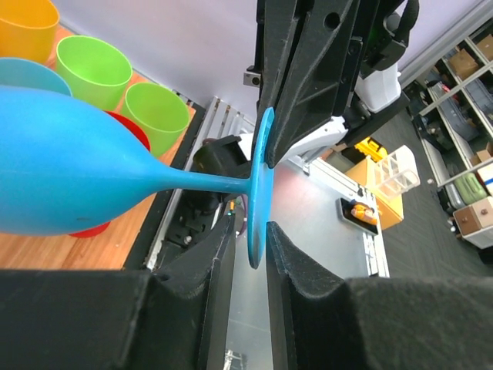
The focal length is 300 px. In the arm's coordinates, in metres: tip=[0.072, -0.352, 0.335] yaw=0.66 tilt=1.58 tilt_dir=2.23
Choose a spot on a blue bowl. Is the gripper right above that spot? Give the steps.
Blue bowl: pixel (19, 72)
Where the gripper would land: (104, 350)
Error right in the picture ≈ -0.190 m
Error up in the picture ≈ 0.204 m
Picture right, in the arm's axes = (cos(yaw), sin(yaw)) = (cos(0.66), sin(0.66)) = (0.790, 0.613)
Picture up, in the arm's axes = (-sin(yaw), cos(yaw)) = (-0.613, 0.790)
Move = error right × picture right + error up × picture up = -0.190 × (0.790, 0.613) + 0.204 × (-0.613, 0.790) = (-0.275, 0.045) m
New position = tip + move = (0.072, -0.352) + (-0.275, 0.045) = (-0.203, -0.307) m
Distance to move = √((-0.275)² + 0.045²) = 0.279 m
Lined up (within 0.02 m)? 0.279 ≥ 0.02, so no
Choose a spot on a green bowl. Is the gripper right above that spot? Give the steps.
Green bowl: pixel (95, 68)
Where the gripper would land: (104, 350)
Error right in the picture ≈ -0.142 m
Error up in the picture ≈ 0.292 m
Picture right, in the arm's axes = (cos(yaw), sin(yaw)) = (cos(0.66), sin(0.66)) = (0.790, 0.613)
Picture up, in the arm's axes = (-sin(yaw), cos(yaw)) = (-0.613, 0.790)
Move = error right × picture right + error up × picture up = -0.142 × (0.790, 0.613) + 0.292 × (-0.613, 0.790) = (-0.291, 0.144) m
New position = tip + move = (0.072, -0.352) + (-0.291, 0.144) = (-0.219, -0.208) m
Distance to move = √((-0.291)² + 0.144²) = 0.325 m
Lined up (within 0.02 m)? 0.325 ≥ 0.02, so no
